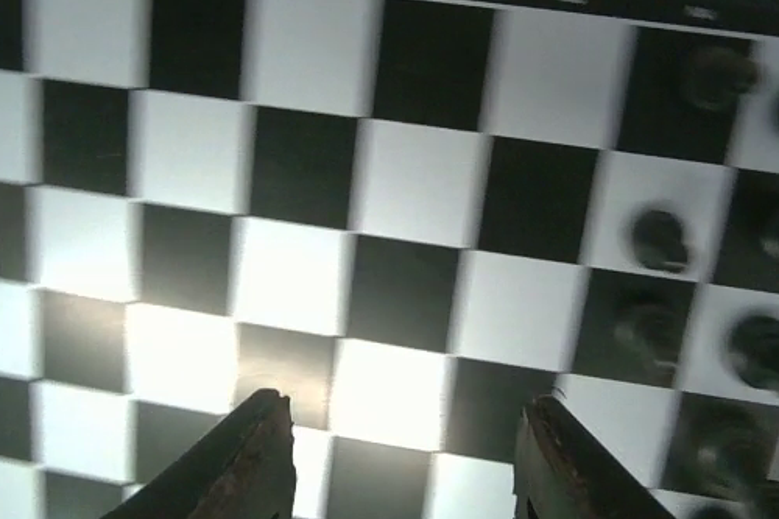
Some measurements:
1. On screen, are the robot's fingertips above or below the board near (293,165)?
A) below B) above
A) below
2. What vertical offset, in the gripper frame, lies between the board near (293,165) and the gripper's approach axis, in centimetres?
up by 1.0 cm
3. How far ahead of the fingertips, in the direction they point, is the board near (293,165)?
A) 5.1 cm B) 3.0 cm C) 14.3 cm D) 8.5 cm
D) 8.5 cm
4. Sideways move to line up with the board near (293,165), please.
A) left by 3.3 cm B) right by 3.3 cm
A) left by 3.3 cm
